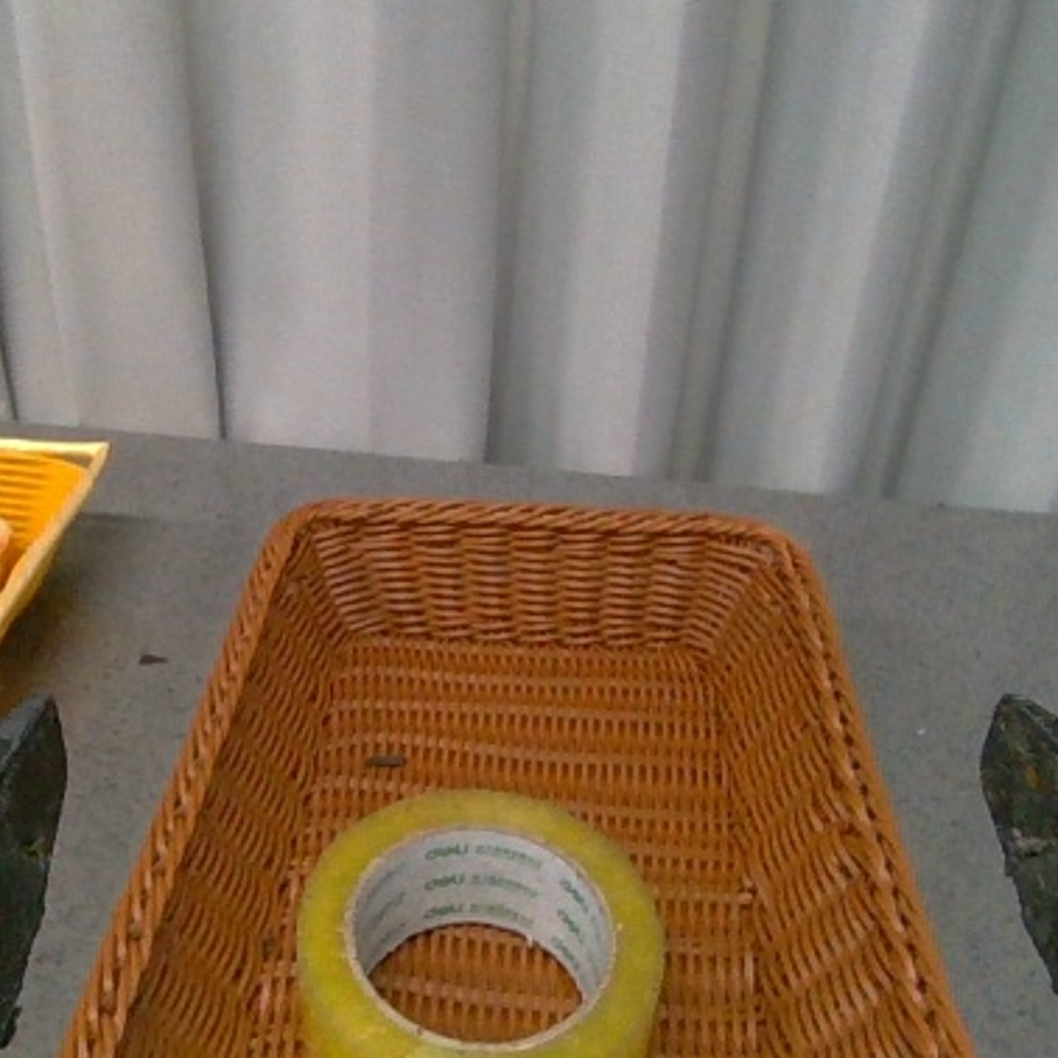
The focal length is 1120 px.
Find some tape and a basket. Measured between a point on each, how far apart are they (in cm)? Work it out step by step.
Tape: pixel (449, 857), depth ≈ 37.2 cm
Basket: pixel (628, 667), depth ≈ 50.6 cm
Difference in the image plane ≈ 9.5 cm
Depth difference = 50.6 − 37.2 = 13.4 cm
Distance = √(difference in the image plane² + depth difference²) = √(9.5² + 13.4²) = 16.4 cm
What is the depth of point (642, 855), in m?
0.418
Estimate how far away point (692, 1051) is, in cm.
35.4
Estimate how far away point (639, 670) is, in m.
0.504
